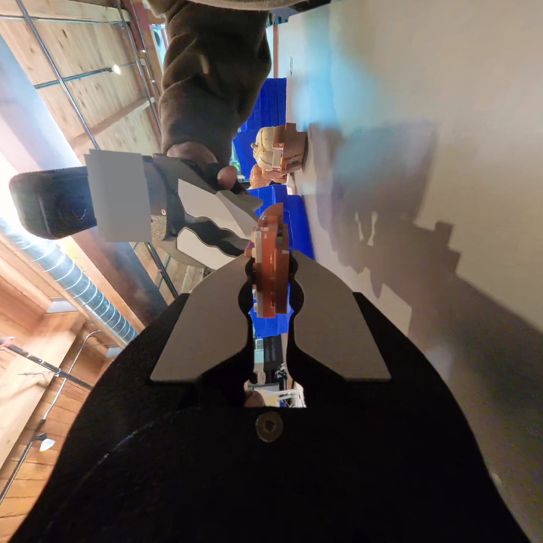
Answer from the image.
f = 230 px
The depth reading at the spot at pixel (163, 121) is 25.5 centimeters.
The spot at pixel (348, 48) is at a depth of 18.0 centimeters.
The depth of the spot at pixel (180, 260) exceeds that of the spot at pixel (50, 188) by 7.8 centimeters.
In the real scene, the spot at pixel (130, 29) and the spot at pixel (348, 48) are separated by 629.3 centimeters, point to point.
